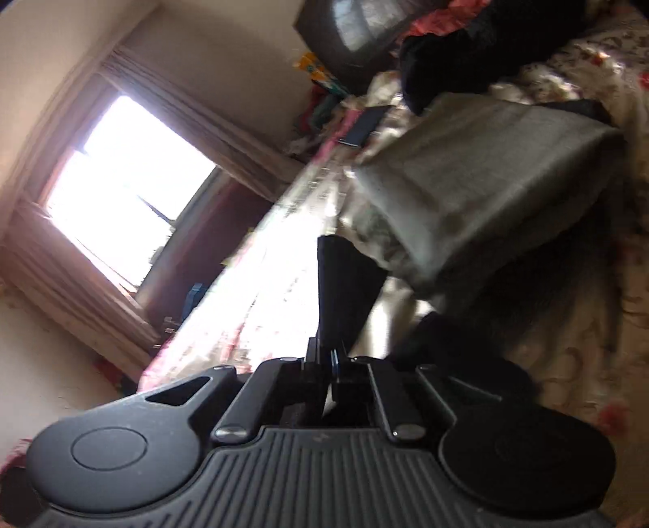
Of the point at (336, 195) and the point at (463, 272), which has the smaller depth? The point at (463, 272)
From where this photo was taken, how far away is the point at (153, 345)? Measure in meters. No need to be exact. 2.1 m
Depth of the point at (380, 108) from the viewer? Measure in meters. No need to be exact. 0.8 m
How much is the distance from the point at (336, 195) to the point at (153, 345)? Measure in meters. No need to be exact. 2.1 m
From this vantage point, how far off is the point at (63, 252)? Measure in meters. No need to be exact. 1.8 m
